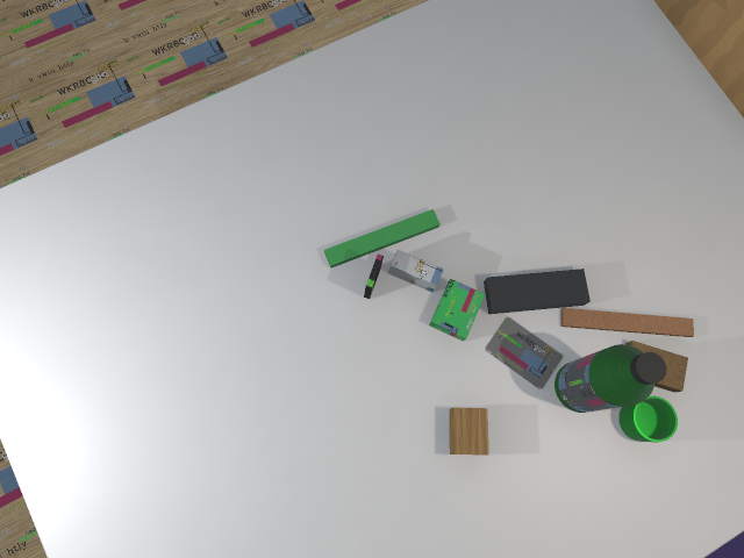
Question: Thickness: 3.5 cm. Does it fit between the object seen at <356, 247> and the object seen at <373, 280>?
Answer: no

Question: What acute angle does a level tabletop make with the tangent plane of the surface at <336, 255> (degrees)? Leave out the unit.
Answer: 1

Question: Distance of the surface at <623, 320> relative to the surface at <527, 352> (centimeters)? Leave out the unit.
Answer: 13.3

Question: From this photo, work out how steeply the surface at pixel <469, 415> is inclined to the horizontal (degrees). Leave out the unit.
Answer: 0

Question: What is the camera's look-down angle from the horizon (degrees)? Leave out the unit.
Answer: 74

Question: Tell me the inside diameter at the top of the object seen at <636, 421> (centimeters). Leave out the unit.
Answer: 4.8

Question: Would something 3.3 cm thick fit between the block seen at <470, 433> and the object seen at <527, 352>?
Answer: yes

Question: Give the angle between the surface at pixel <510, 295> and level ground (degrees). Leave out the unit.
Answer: 0

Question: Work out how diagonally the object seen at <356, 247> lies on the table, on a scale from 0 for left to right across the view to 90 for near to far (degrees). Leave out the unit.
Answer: 22

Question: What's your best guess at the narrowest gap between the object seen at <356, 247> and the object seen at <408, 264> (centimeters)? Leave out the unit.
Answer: 1.8

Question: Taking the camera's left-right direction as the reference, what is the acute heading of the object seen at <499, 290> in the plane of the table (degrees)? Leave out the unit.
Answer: 6

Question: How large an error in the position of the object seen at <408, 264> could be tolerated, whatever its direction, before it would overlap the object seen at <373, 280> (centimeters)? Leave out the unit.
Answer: 1.1

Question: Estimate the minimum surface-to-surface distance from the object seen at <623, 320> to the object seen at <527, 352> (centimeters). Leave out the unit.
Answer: 3.0

